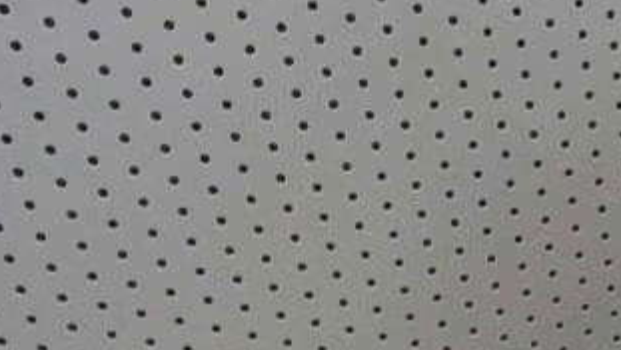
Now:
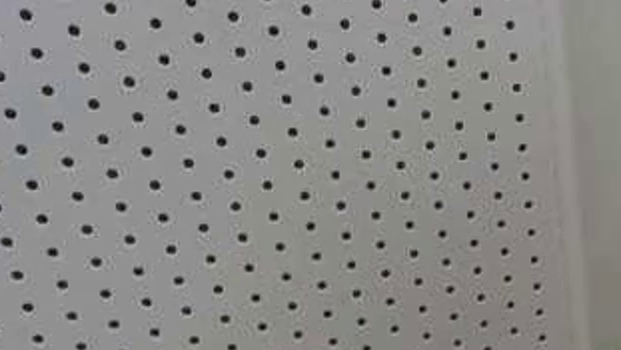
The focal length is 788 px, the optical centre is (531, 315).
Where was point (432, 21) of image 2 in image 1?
[594, 5]
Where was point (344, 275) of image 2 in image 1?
[511, 247]
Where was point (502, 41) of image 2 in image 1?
out of view
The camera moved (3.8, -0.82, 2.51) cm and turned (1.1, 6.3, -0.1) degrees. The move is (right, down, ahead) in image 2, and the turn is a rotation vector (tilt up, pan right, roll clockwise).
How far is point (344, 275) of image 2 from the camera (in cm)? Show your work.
Match in image 1: (511, 247)
Lens distortion: small
Corrected for the turn = (511, 247) rotated by (-1.1, -6.3, 0.1) degrees = (424, 262)
Shift in x = 424 - 344 = 80 px
Pixels from centre = 424 - 531 = -107 px
Depth = (focal length * move right - pixels from centre * move ahead) / shift = (788 * 3.8 - (-107) * 2.51) / 80 = (2994.4 - (-268.57)) / 80 = 3262.97 / 80 = 40.8 cm
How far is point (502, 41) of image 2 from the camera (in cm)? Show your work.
Match in image 1: out of view, so can't triangulate
Depth ≈ 40.6 cm
